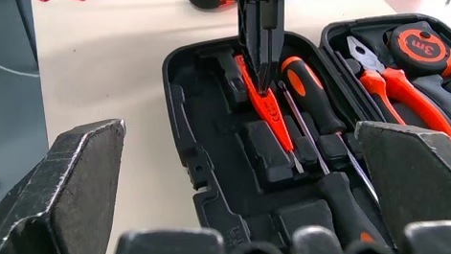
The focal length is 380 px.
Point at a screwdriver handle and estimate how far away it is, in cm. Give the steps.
Pixel: (309, 94)
Edges: (299, 103), (323, 90)
Apparent span = √((323 − 299)² + (103 − 90)²) = 27 px
Physical span ≈ 2.2 cm
Depth = focal length × physical span ÷ apparent span = 380 × 2.2 ÷ 27 = 31.0 cm
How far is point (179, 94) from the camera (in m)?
0.288
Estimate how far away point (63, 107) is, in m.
0.294
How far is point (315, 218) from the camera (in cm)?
23.5
